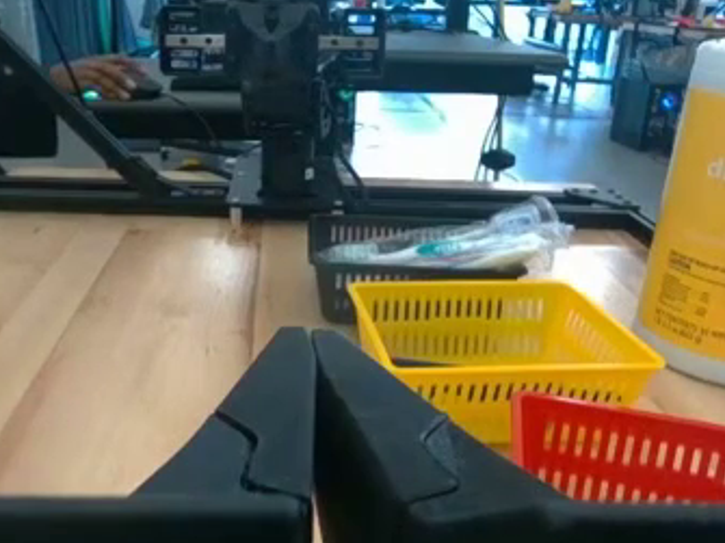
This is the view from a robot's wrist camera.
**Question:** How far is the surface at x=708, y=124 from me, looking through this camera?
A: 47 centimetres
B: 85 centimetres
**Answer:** A

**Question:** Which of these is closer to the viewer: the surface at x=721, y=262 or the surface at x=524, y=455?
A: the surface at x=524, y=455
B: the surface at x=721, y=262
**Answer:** A

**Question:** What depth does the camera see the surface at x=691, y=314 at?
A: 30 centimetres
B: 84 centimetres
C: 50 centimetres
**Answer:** C

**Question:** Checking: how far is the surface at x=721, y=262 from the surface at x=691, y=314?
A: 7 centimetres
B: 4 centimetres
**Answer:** B

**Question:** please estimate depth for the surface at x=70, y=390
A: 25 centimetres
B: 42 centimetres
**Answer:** B

